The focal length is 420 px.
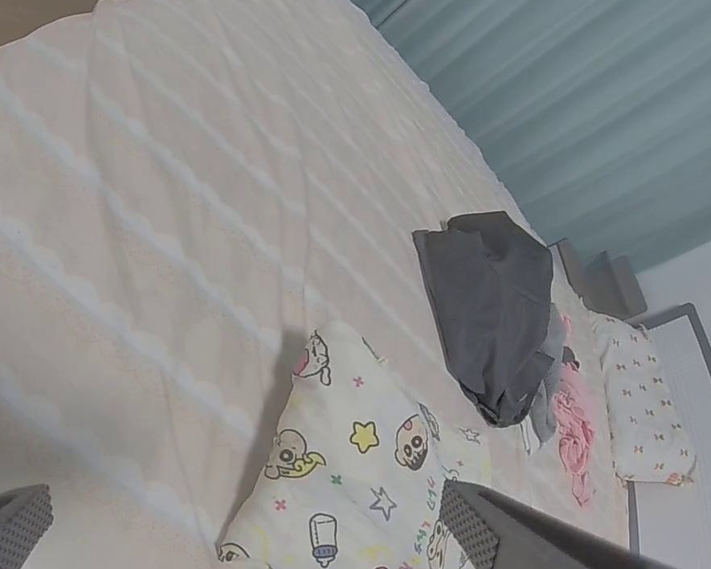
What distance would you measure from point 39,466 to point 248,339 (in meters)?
0.180

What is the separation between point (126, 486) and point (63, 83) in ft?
1.040

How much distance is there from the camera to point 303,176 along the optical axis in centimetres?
47.4

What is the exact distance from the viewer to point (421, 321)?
1.816 ft

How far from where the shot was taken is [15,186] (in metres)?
0.209

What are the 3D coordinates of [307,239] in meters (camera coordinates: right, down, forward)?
(-0.049, -0.047, 0.429)

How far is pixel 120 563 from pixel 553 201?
1976 millimetres

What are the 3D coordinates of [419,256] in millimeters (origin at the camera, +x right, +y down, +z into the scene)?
(95, -40, 625)

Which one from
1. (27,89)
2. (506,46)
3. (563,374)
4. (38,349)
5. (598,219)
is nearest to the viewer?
(38,349)

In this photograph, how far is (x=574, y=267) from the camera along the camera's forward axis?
1.982 metres

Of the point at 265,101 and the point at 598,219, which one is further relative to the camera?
the point at 598,219

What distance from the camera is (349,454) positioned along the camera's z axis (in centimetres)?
28.0

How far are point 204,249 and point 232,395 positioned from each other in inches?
4.71

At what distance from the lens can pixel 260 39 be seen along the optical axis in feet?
1.825

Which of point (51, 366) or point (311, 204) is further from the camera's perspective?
point (311, 204)

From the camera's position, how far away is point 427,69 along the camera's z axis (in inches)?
56.86

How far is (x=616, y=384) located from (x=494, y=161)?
0.959m

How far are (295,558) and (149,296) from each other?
208 mm

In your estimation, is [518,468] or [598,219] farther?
[598,219]

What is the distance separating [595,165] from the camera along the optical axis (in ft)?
5.421

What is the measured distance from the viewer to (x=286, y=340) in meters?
0.349

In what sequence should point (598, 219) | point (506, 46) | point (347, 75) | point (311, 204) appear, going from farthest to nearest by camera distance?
point (598, 219) > point (506, 46) > point (347, 75) > point (311, 204)

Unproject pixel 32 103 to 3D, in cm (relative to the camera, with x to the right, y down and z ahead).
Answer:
(-23.8, -14.4, 23.9)
